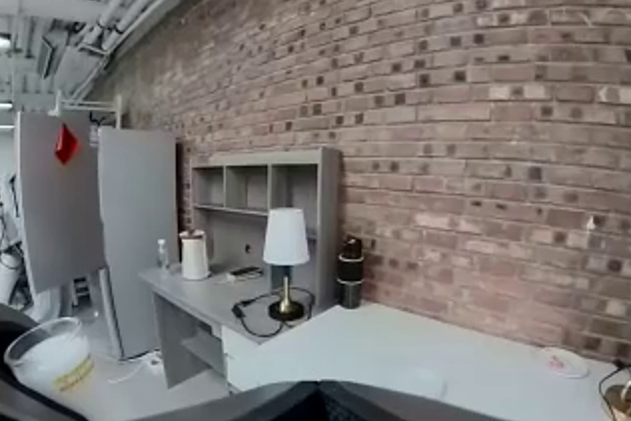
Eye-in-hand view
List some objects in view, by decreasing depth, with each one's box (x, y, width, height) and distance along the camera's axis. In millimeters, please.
grey partition panel: [98, 128, 78, 229]; 1644 mm
paper towel roll: [180, 231, 30, 50]; 1326 mm
grey partition panel: [16, 112, 90, 181]; 1239 mm
white table lamp: [264, 208, 46, 113]; 969 mm
white plate: [541, 347, 48, 32]; 677 mm

